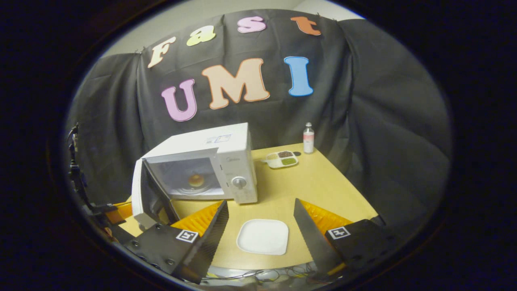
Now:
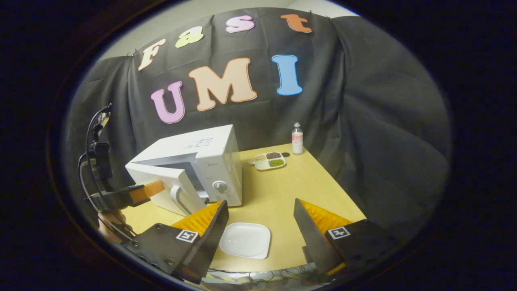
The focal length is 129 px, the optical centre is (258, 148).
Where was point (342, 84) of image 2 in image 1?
[350, 86]
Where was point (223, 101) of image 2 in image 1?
[236, 100]
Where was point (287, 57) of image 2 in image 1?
[298, 58]
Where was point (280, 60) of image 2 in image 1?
[291, 61]
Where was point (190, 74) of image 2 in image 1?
[204, 72]
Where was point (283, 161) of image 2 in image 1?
[295, 159]
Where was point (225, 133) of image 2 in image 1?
[243, 130]
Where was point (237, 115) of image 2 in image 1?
[250, 115]
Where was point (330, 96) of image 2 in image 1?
[339, 97]
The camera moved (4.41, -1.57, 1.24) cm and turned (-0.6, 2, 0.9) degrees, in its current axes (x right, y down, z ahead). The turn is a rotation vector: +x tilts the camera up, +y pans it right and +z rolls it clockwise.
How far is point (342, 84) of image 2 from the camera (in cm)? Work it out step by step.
Same point in image 1: (350, 86)
Lens distortion: too large to triangulate
Depth by eye ≈ 58.1 cm
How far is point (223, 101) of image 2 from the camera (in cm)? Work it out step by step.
Same point in image 1: (236, 100)
Lens distortion: too large to triangulate
Depth by eye ≈ 67.1 cm
